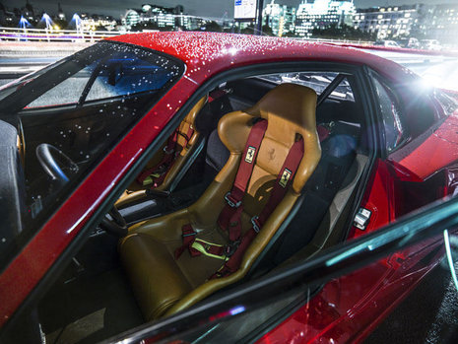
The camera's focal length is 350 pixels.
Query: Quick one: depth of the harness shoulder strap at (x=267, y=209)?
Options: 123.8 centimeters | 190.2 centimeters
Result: 123.8 centimeters
